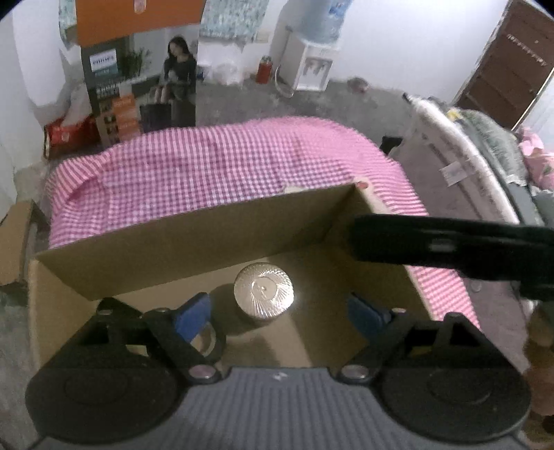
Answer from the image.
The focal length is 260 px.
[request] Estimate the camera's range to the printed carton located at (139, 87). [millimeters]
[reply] 774 mm
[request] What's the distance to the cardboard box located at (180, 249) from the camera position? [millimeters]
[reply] 229 mm
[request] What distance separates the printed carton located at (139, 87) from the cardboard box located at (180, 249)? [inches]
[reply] 36.3 in
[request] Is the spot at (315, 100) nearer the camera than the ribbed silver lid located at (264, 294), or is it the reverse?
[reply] The ribbed silver lid located at (264, 294)
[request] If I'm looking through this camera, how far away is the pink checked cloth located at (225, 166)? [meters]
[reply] 0.375 m
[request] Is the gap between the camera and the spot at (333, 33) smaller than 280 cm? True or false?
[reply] True
